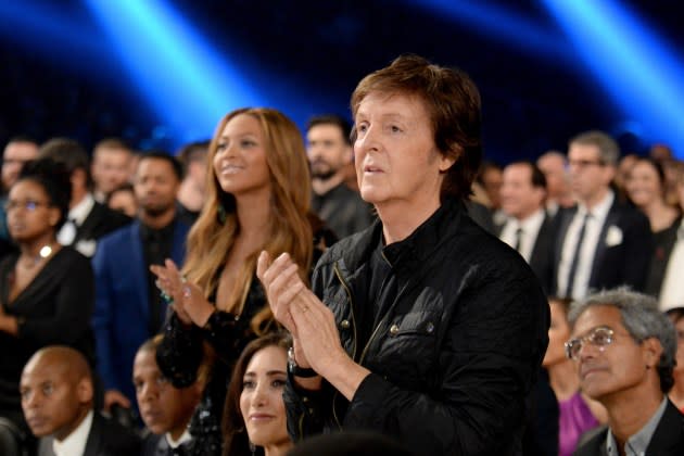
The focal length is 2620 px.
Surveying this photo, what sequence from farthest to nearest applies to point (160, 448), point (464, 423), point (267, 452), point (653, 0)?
point (653, 0) → point (160, 448) → point (267, 452) → point (464, 423)

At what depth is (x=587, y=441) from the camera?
8008 millimetres

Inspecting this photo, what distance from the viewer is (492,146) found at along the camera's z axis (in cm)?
2275

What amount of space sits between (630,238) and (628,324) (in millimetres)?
5194

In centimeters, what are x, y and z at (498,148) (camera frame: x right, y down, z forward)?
(136, -69, 2272)

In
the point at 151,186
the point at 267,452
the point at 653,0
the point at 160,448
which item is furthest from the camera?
the point at 653,0

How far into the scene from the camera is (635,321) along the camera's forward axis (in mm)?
8312

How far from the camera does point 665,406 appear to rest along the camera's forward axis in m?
7.89

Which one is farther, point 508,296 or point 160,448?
point 160,448

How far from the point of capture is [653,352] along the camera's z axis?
27.0 feet

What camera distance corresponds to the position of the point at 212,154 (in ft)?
27.3

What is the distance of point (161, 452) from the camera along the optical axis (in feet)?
30.7

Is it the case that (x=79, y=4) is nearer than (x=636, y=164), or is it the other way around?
(x=636, y=164)

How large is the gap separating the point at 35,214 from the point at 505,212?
6177mm

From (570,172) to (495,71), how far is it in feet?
25.9

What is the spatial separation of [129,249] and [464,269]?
7.32 metres

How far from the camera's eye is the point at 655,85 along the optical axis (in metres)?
21.0

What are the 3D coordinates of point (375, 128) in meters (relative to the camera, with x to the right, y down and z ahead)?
(0.07, -0.20, 5.21)

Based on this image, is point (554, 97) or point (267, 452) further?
point (554, 97)

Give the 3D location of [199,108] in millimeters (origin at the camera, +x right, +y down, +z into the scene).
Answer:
(-1221, -1026, 22375)

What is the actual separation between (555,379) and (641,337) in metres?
2.82

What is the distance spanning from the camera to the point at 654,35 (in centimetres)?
2087

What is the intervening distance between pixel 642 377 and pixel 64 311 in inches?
129
